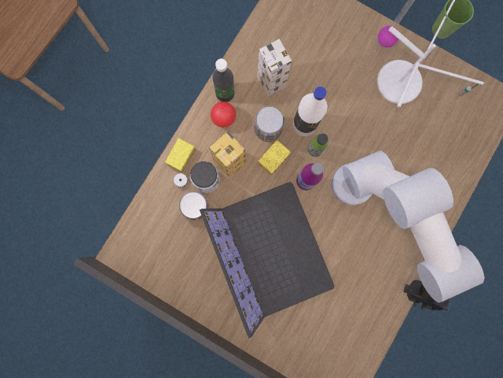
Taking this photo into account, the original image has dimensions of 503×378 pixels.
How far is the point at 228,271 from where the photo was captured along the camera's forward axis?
1160 mm

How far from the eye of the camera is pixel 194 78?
2324 mm

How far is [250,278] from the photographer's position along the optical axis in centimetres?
134.4

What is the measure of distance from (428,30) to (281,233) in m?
1.637

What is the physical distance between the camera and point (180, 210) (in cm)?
134.6

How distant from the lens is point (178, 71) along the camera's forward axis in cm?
232.8

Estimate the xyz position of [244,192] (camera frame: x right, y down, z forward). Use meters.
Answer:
(-0.023, 0.011, 1.387)

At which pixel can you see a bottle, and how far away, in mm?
(223, 81), 1263 mm

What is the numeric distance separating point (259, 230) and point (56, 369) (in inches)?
56.44

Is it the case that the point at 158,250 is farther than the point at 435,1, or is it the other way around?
the point at 435,1

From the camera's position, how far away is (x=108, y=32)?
2.348 meters

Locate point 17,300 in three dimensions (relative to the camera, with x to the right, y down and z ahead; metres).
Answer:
(-1.133, 0.539, 2.178)

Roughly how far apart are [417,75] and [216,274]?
88.5 cm

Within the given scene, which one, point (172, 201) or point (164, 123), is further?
point (164, 123)

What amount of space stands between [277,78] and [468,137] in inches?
25.19

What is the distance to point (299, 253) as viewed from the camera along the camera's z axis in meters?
1.355

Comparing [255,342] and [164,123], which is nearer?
[255,342]

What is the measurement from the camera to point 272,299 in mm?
1337
